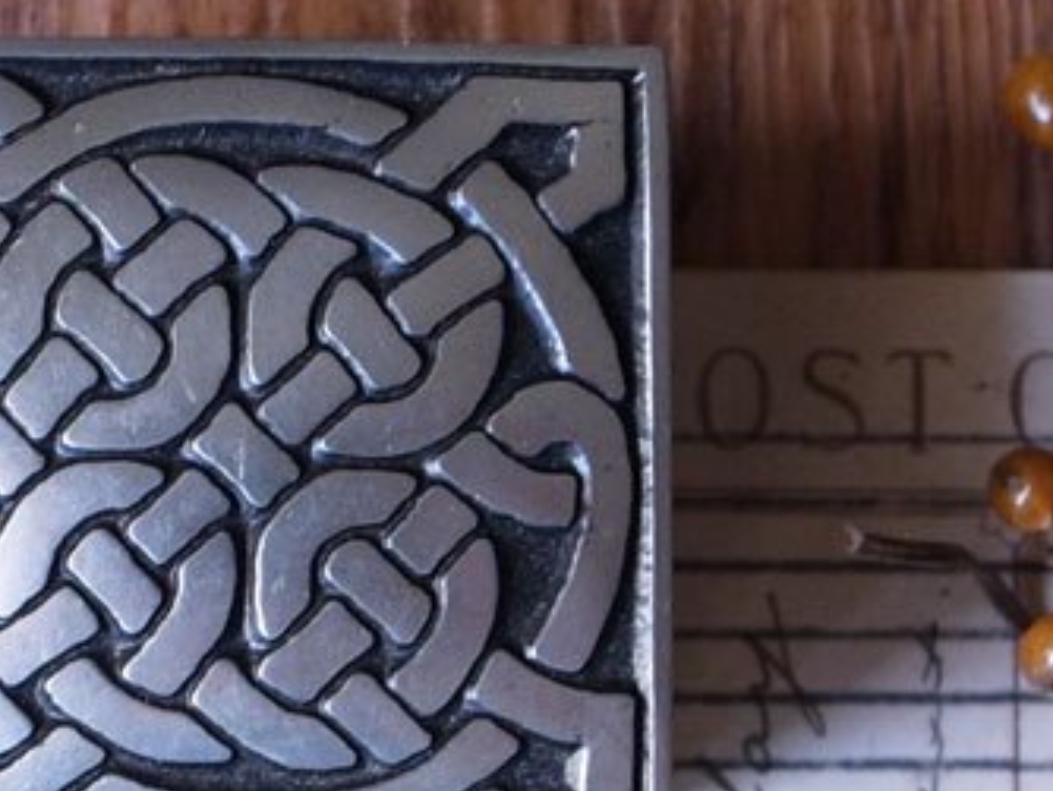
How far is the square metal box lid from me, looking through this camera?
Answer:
8.9 inches
